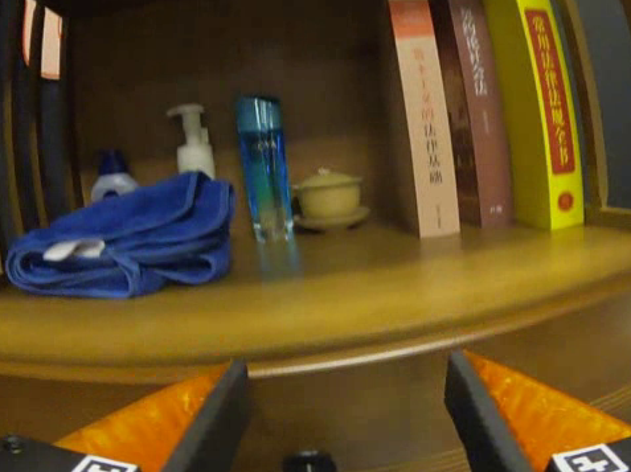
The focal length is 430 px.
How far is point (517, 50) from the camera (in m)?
0.34
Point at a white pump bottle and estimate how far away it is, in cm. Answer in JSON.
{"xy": [193, 143], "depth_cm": 48.6}
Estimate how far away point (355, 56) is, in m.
0.54
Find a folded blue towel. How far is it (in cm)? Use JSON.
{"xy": [127, 239], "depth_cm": 29.1}
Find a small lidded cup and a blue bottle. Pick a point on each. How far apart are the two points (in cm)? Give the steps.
Small lidded cup: at (328, 198), depth ≈ 46.2 cm
Blue bottle: at (263, 165), depth ≈ 47.7 cm
Offset in the image plane ≈ 8.4 cm
Depth offset = 47.7 − 46.2 = 1.5 cm
Total distance = √(offset in the image plane² + depth offset²) = √(8.4² + 1.5²) = 8.5 cm
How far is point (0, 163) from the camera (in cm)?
32.4
